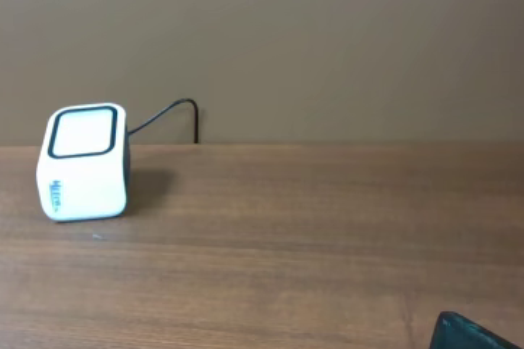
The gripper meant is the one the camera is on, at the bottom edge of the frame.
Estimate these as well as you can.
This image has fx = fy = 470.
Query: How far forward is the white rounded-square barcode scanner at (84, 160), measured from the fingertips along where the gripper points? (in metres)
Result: Counting only the direction the gripper points, the white rounded-square barcode scanner at (84, 160) is ahead of the jaw tips by 0.367 metres.
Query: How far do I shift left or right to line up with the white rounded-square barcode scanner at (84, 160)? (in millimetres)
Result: To line the gripper up with the white rounded-square barcode scanner at (84, 160), it needs to move 125 millimetres left.
